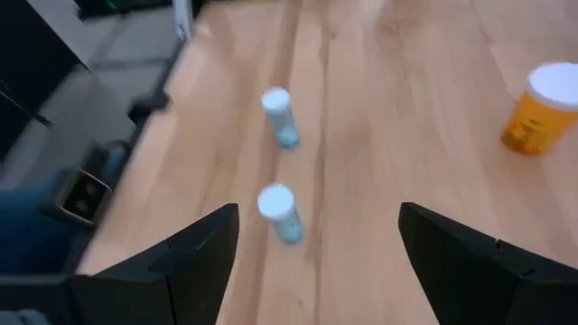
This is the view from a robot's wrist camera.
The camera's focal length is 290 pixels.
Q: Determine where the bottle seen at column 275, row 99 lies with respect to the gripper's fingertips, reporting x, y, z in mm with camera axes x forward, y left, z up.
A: (158, 23, 77)
